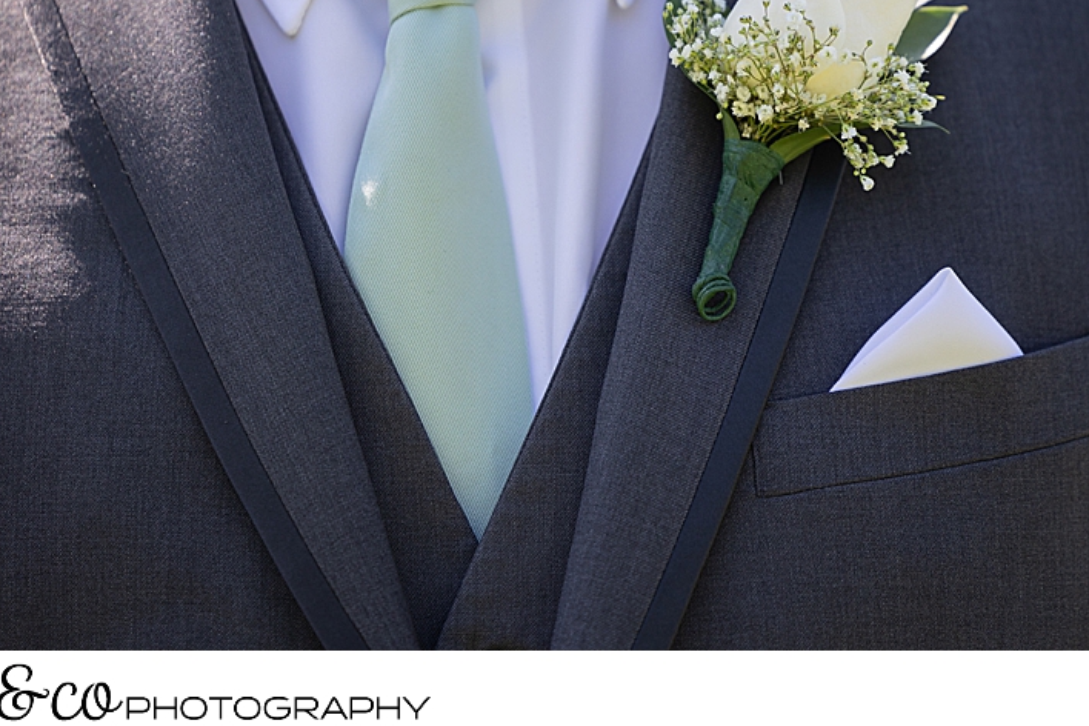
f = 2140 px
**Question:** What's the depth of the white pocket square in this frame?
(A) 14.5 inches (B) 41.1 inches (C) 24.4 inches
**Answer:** (C)

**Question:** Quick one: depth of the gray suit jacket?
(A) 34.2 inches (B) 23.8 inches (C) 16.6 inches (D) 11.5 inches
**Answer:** (B)

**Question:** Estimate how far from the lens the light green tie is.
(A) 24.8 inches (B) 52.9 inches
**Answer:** (A)

